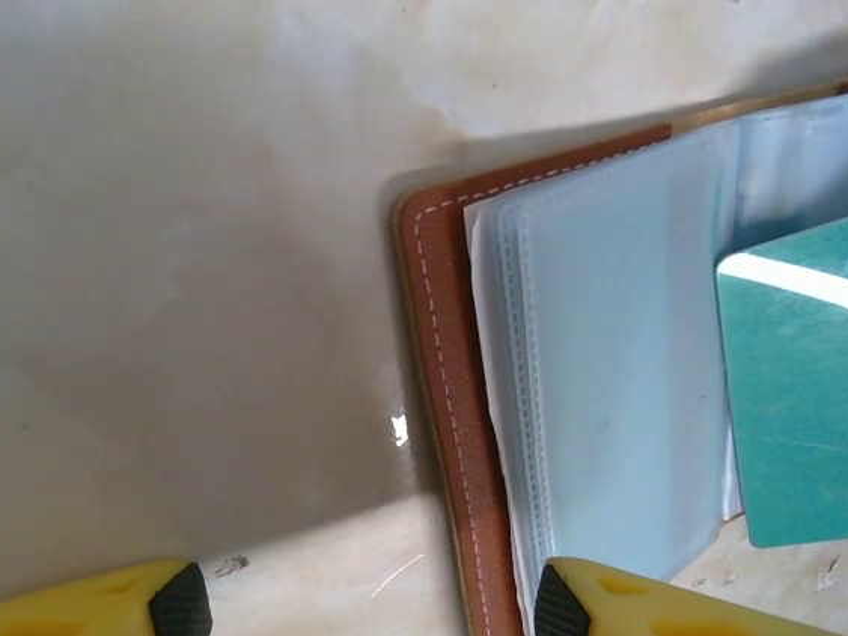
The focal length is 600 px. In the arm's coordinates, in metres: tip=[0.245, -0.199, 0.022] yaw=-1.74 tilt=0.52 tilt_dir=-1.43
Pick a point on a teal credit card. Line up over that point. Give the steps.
Teal credit card: pixel (785, 290)
Where the gripper would land: (337, 548)
Offset right in the picture ≈ 0.089 m
Offset up in the picture ≈ 0.041 m
Picture right, in the arm's axes = (cos(yaw), sin(yaw)) = (cos(-1.74), sin(-1.74)) = (-0.168, -0.986)
Picture up, in the arm's axes = (-sin(yaw), cos(yaw)) = (0.986, -0.168)
Move = offset right × picture right + offset up × picture up = 0.089 × (-0.168, -0.986) + 0.041 × (0.986, -0.168) = (0.025, -0.095) m
New position = tip + move = (0.245, -0.199) + (0.025, -0.095) = (0.270, -0.294) m
Distance to move = √(0.025² + (-0.095)²) = 0.098 m
Already lined up (within 0.02 m)? 0.098 ≥ 0.02, so no
